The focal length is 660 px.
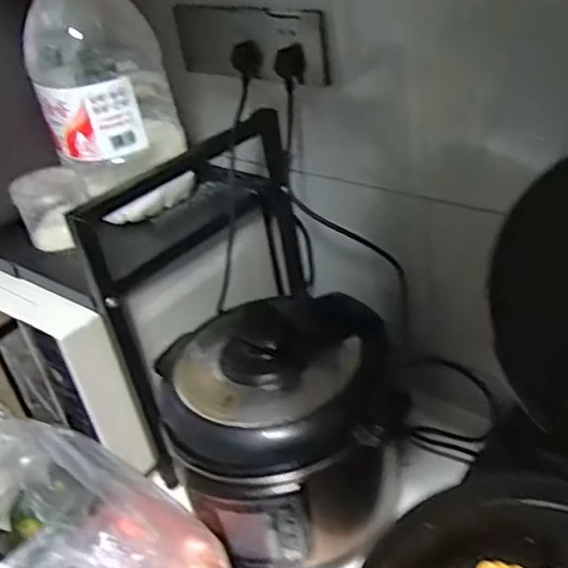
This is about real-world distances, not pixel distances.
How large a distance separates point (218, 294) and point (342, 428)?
0.806 feet

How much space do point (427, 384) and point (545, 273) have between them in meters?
0.340

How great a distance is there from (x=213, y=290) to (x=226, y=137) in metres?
0.198

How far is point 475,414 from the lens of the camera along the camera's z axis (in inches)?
36.74

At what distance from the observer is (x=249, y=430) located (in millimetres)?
698

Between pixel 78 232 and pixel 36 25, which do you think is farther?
pixel 36 25

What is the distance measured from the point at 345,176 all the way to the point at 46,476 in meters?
0.550

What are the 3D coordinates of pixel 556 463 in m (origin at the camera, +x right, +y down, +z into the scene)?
(0.270, 0.178, 0.639)

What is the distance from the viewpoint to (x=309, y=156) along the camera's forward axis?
0.904 m

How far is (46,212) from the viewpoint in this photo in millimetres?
875

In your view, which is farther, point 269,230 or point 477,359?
point 269,230

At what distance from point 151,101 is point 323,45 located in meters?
0.257

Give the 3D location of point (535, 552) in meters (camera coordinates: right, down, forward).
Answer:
(0.243, 0.259, 0.625)

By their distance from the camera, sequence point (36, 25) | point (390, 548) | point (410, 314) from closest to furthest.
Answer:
point (390, 548), point (36, 25), point (410, 314)

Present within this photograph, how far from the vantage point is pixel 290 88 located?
83.2 cm

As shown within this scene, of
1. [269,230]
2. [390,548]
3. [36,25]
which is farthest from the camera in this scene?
[269,230]

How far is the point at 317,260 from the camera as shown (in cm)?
102.4

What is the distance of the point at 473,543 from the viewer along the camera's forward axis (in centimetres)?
63.4

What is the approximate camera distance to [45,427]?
0.824 metres

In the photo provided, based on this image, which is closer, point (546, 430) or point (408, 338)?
point (546, 430)

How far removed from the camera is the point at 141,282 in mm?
857

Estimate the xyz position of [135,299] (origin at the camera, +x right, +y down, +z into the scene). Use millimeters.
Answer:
(-185, 19, 858)

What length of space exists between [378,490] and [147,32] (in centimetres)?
66.0
